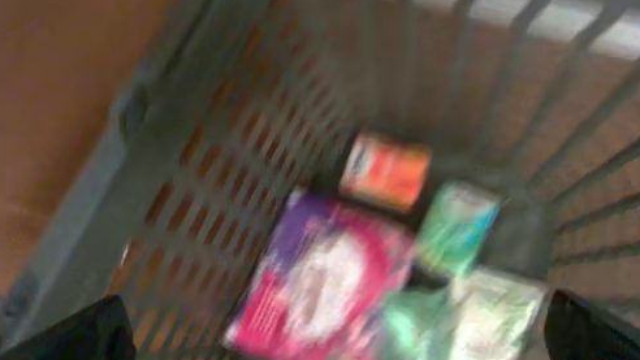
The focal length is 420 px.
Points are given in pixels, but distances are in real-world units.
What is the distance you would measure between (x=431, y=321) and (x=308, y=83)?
0.225 meters

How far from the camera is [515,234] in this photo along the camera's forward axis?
15.30 inches

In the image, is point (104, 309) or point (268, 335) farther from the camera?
point (268, 335)

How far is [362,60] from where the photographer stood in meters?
0.364

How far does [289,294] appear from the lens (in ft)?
1.161

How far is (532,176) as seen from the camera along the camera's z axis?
39.7cm

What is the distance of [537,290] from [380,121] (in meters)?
0.213

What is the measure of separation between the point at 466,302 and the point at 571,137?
0.162 metres

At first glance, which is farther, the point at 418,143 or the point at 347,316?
the point at 418,143

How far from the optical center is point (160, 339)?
0.926ft

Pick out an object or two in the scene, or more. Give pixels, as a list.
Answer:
- basket (94, 213)

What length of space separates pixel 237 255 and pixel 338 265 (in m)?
0.084

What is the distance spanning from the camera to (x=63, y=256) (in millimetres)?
182

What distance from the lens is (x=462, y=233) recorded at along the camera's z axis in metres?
0.370

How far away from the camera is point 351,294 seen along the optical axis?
35.1cm

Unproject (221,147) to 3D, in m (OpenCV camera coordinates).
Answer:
(-0.062, -0.021, 0.271)

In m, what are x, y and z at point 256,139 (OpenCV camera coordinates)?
(-0.045, -0.029, 0.308)

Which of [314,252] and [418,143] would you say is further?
[418,143]
